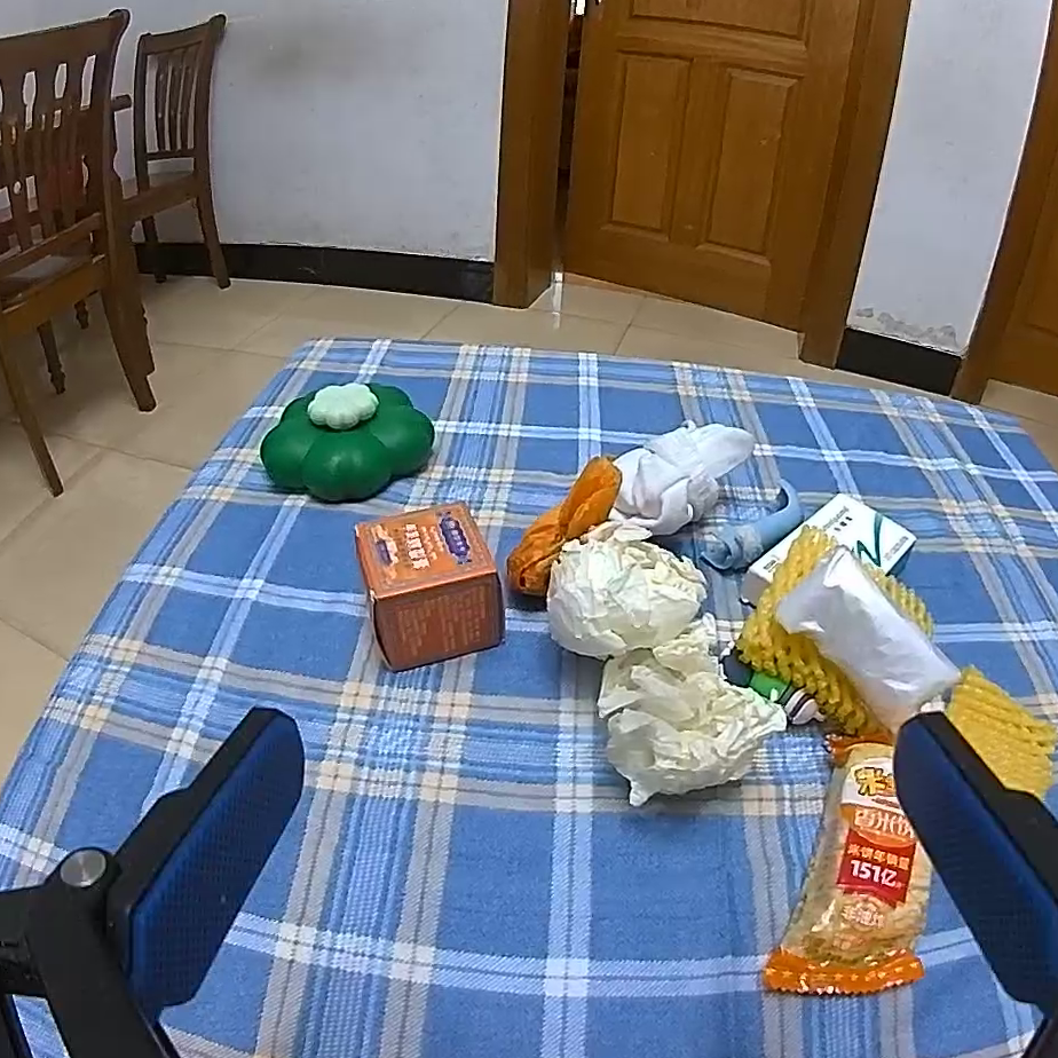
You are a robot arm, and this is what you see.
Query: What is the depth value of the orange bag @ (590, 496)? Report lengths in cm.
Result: About 29 centimetres.
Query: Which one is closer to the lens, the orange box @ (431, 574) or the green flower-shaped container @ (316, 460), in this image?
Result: Closer: the orange box
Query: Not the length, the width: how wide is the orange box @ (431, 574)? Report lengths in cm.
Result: Roughly 5 centimetres.
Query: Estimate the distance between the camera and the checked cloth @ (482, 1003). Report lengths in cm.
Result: 17 centimetres or so.
